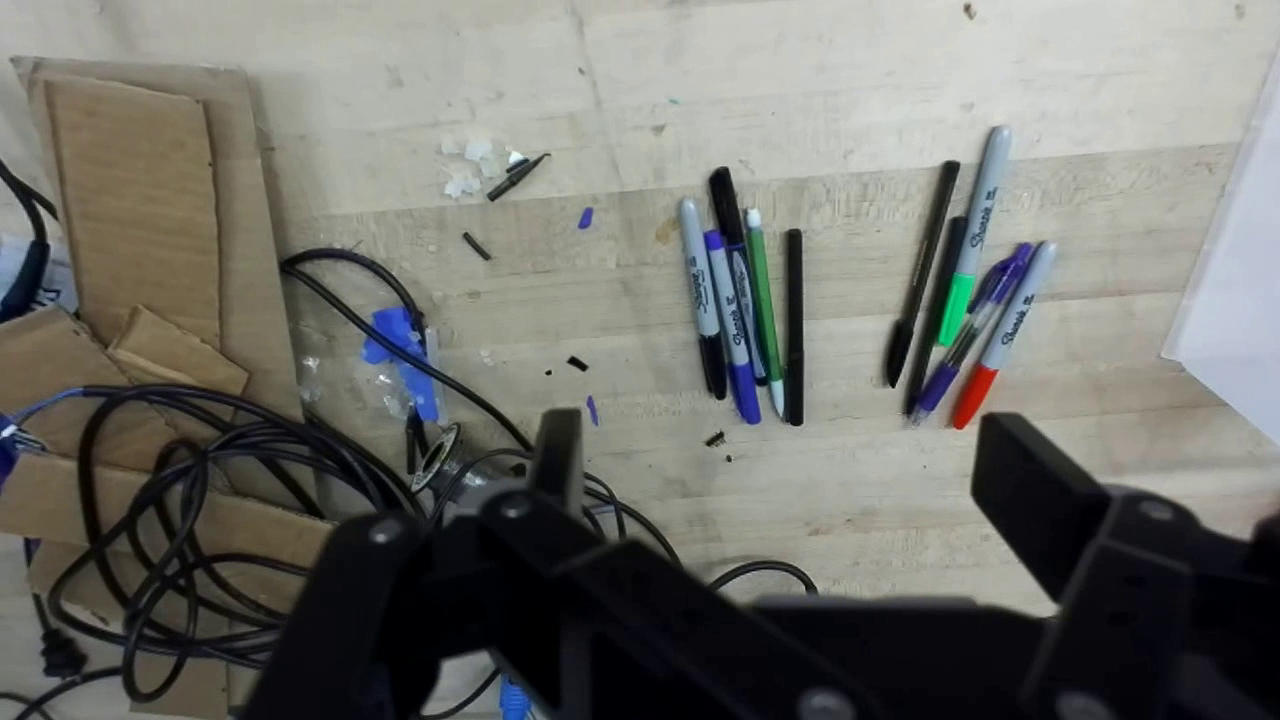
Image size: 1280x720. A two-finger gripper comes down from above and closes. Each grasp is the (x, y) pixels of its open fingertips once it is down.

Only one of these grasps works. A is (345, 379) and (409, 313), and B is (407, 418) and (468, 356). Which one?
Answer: B

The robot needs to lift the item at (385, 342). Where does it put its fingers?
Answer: [[392, 420], [496, 359]]

